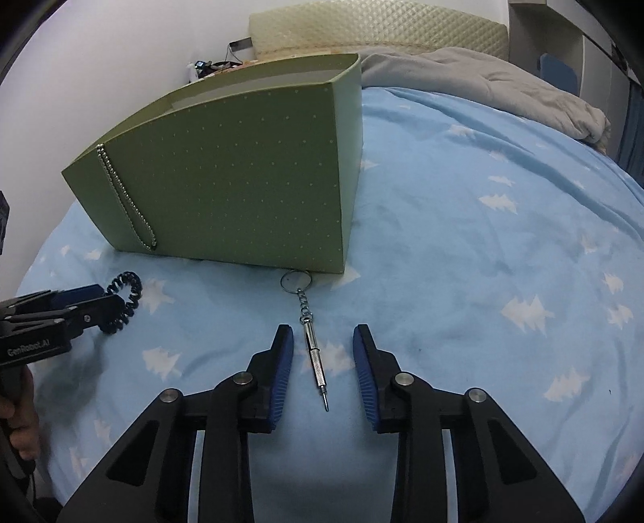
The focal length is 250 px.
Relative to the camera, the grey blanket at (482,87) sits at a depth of 38.9 centimeters.
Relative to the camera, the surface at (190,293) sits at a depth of 15.0 centimeters.
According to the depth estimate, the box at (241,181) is 10.7 centimeters from the camera.
